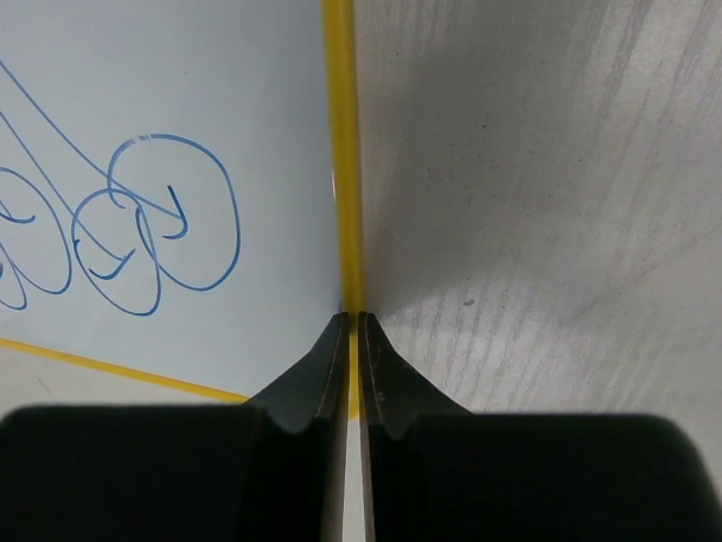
what's the real distance the spot at (653, 271) to the spot at (38, 12)
(in millimetres) A rough figure will do. Format: JSON Answer: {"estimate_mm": 180}
Determine the distance from the spot at (556, 199) to the spot at (670, 380). (in millimetres) A rough figure will do. Format: JSON Answer: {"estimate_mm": 66}
Is it the spot at (334, 377) or the spot at (670, 380) that's closer to the camera? Format: JSON Answer: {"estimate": "spot at (334, 377)"}
Could you tell me how far apart the spot at (199, 222) and the spot at (334, 377) really are (millimetres)? A rough figure will do. Format: JSON Answer: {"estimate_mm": 82}
The spot at (199, 222) closer than 200 mm to the lens? Format: JSON Answer: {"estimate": true}
Which is nearer in depth, the spot at (227, 372) or the spot at (38, 12)? Format: JSON Answer: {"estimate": "spot at (38, 12)"}
